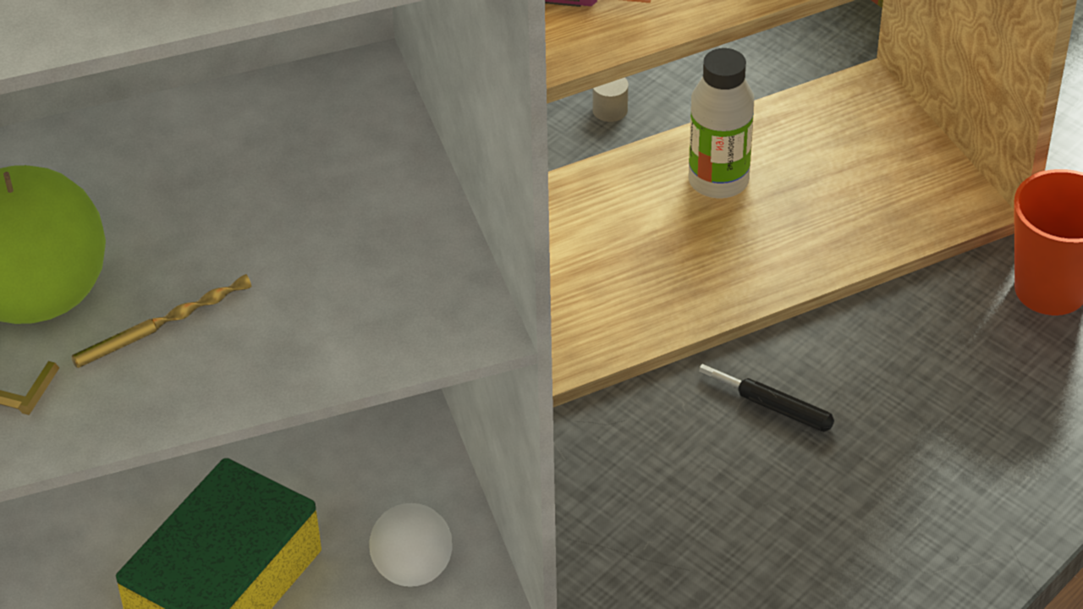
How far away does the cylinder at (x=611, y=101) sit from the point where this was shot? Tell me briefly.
About 1.80 m.
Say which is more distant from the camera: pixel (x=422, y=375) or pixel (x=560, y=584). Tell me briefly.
That would be pixel (x=560, y=584).
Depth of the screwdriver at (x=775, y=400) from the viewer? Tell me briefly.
It's roughly 1.60 m from the lens.
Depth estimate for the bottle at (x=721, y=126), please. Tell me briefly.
1.69 m.
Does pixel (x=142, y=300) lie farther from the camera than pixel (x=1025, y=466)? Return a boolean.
False
